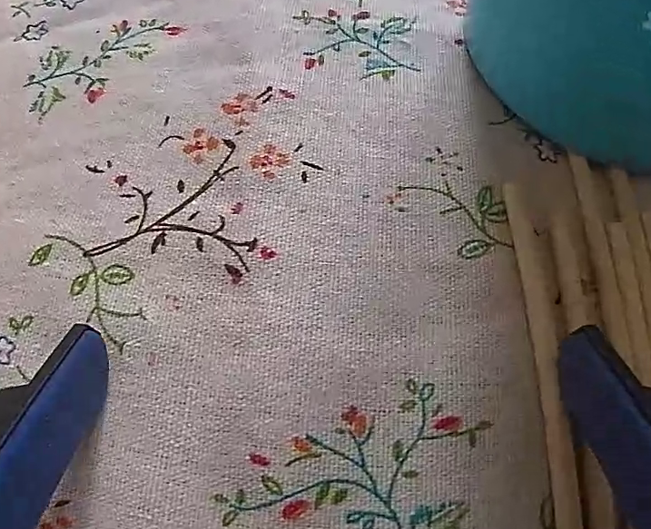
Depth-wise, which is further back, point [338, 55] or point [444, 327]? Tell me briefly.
Between point [338, 55] and point [444, 327], the object deeper in the scene is point [338, 55].
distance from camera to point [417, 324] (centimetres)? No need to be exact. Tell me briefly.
In this image, the depth of point [417, 324] is roughly 12 centimeters.
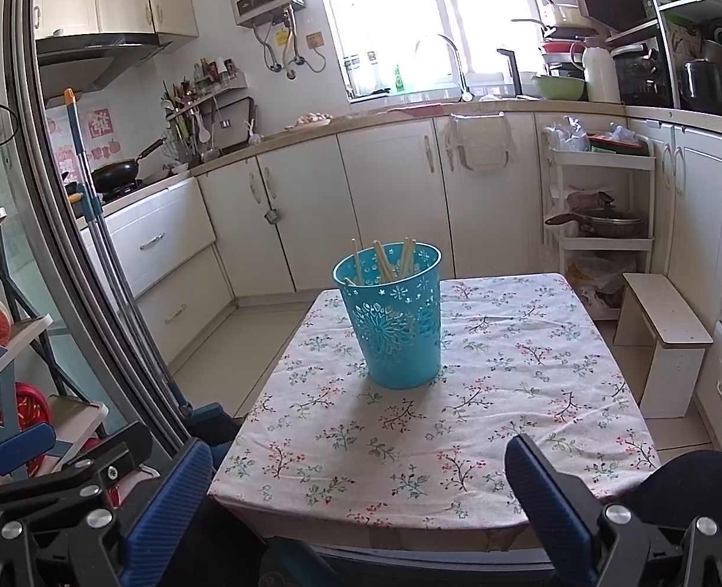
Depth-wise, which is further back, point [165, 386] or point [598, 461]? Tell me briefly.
Between point [165, 386] and point [598, 461], the object deeper in the scene is point [165, 386].
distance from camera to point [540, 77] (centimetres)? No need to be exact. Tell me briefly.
In this image, the depth of point [540, 77] is roughly 107 centimeters.
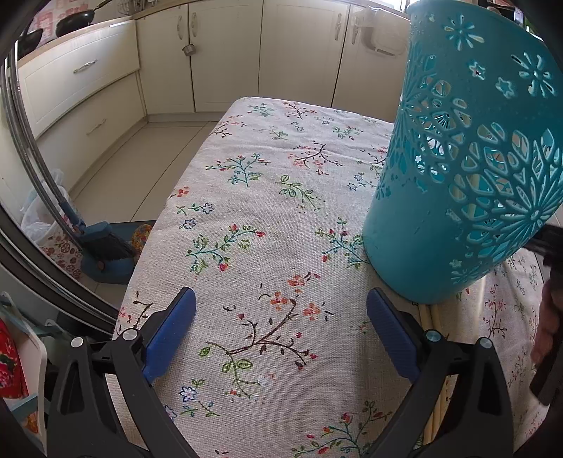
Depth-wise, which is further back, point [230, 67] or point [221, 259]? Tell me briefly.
Between point [230, 67] and point [221, 259], the object deeper in the scene is point [230, 67].
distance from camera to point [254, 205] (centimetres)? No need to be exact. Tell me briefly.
In this image, the depth of point [254, 205] is roughly 16 centimeters.
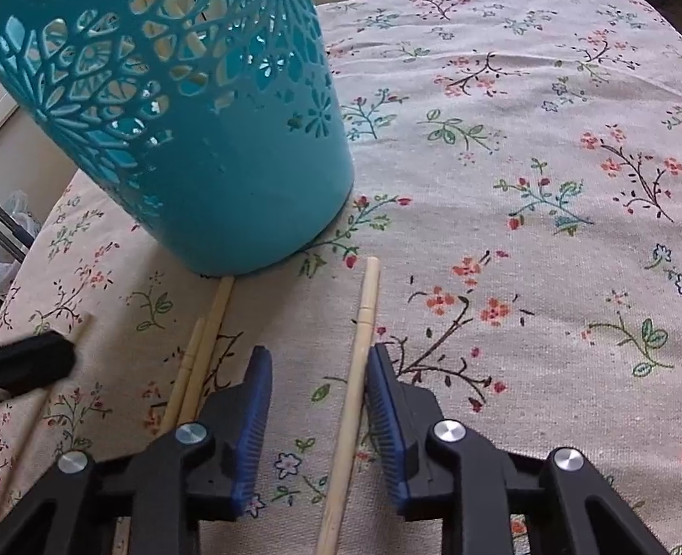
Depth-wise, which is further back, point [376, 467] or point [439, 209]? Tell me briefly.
Between point [376, 467] and point [439, 209], the object deeper in the scene is point [439, 209].
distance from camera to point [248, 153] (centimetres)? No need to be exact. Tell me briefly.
In this image, the depth of point [248, 153] is roughly 12 centimeters.
